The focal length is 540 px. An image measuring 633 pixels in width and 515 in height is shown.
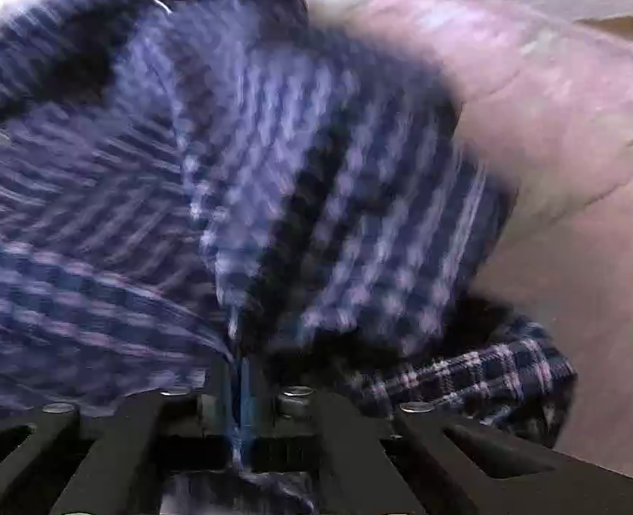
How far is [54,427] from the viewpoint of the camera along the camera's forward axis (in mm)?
79

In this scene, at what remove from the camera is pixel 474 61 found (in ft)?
1.26

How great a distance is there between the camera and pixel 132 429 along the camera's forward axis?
0.272 ft

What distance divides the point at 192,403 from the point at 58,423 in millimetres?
29

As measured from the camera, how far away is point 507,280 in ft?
0.92

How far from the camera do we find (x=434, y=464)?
3.02 inches

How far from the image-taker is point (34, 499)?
65 mm

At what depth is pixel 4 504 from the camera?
0.06 meters

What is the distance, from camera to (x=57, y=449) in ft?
0.25

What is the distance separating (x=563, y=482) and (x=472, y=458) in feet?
0.06

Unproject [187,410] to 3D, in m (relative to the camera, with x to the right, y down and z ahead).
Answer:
(-0.025, 0.030, 0.100)

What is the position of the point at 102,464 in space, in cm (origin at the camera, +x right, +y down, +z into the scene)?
(-3.0, 3.0, 7.0)

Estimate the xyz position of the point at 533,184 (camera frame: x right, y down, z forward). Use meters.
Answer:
(0.137, -0.046, 0.321)

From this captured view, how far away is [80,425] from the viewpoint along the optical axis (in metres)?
0.08

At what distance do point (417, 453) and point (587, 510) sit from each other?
0.096ft
